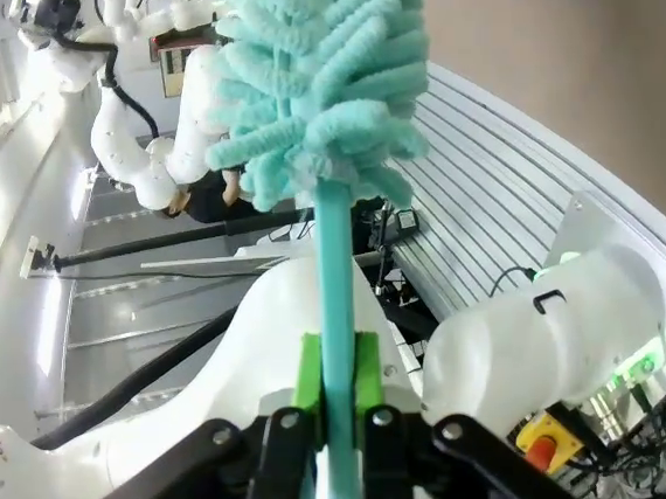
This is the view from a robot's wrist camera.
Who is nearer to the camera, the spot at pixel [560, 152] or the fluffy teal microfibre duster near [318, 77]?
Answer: fluffy teal microfibre duster near [318, 77]
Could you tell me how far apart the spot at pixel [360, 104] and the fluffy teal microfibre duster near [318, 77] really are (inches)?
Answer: 0.6
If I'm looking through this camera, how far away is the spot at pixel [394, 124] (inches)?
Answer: 4.1
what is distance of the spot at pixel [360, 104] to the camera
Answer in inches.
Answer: 4.0
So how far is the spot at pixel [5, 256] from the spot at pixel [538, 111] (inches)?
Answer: 126.3
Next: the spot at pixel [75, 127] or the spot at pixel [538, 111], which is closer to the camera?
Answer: spot at pixel [538, 111]
